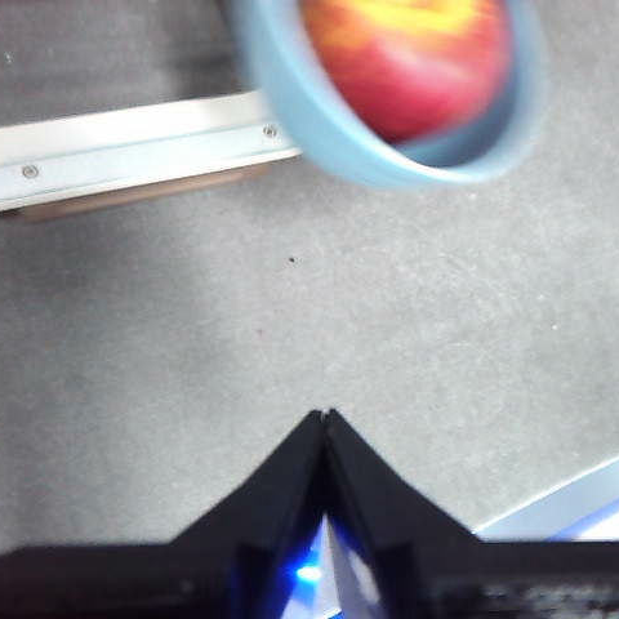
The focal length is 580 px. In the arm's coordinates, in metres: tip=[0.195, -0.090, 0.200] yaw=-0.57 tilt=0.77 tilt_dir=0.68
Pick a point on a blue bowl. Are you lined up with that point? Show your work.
Blue bowl: pixel (306, 102)
Going straight down, the gripper lands at: (216, 501)
Offset right in the image ≈ 0.010 m
Offset up in the image ≈ 0.140 m
Image right, in the arm's axes = (cos(yaw), sin(yaw)) = (cos(-0.57), sin(-0.57)) = (0.842, -0.540)
Image up, in the arm's axes = (-sin(yaw), cos(yaw)) = (0.540, 0.842)
Move = offset right × image right + offset up × image up = 0.010 × (0.842, -0.540) + 0.140 × (0.540, 0.842) = (0.084, 0.112) m
Target = tip + move = (0.195, -0.090) + (0.084, 0.112) = (0.279, 0.022) m
Length of the move = √(0.084² + 0.112²) = 0.140 m
Lined up (within 0.02 m)? 0.140 ≥ 0.02, so no
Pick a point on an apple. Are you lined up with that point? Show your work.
Apple: pixel (418, 67)
Going straight down, the gripper lands at: (216, 501)
Offset right in the image ≈ 0.059 m
Offset up in the image ≈ 0.168 m
Image right, in the arm's axes = (cos(yaw), sin(yaw)) = (cos(-0.57), sin(-0.57)) = (0.842, -0.540)
Image up, in the arm's axes = (-sin(yaw), cos(yaw)) = (0.540, 0.842)
Move = offset right × image right + offset up × image up = 0.059 × (0.842, -0.540) + 0.168 × (0.540, 0.842) = (0.140, 0.110) m
Target = tip + move = (0.195, -0.090) + (0.140, 0.110) = (0.335, 0.020) m
Length of the move = √(0.140² + 0.110²) = 0.178 m
Lined up (within 0.02 m)? 0.178 ≥ 0.02, so no
